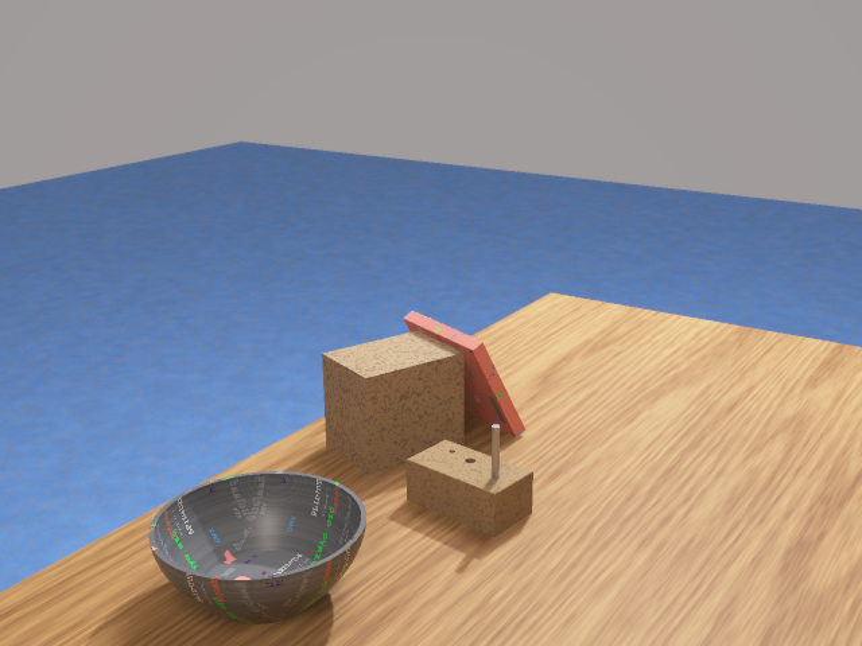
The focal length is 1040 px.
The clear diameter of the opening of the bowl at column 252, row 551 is 11.4 cm.
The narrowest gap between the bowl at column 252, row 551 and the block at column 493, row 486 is 7.5 cm.
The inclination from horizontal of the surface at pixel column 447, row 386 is 90 degrees.
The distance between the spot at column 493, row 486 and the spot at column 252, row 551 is 15.2 cm.
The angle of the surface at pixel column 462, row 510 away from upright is 0 degrees.
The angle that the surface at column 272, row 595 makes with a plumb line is 21 degrees.
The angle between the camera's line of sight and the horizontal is 19 degrees.
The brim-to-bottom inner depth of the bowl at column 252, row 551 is 4.0 cm.
